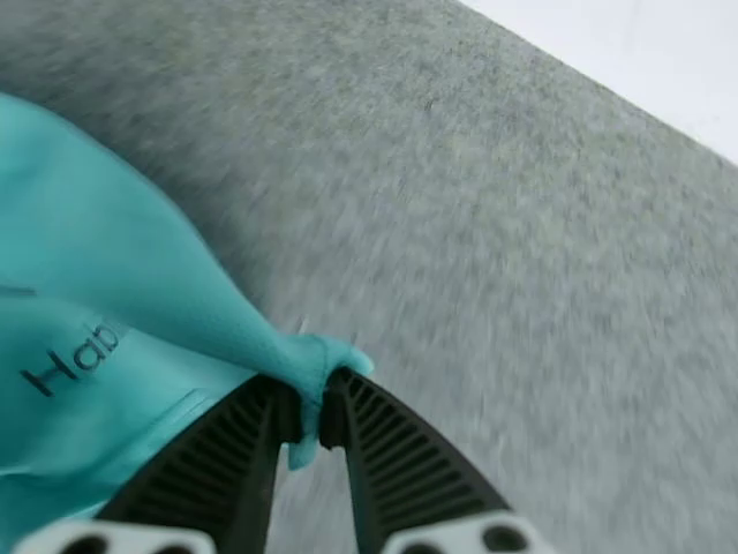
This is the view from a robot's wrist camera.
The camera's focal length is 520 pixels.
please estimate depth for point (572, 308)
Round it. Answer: 32 cm.
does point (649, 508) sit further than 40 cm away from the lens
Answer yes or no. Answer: No.
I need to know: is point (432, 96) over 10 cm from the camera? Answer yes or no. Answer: Yes.
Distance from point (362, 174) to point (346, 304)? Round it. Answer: 8 cm.
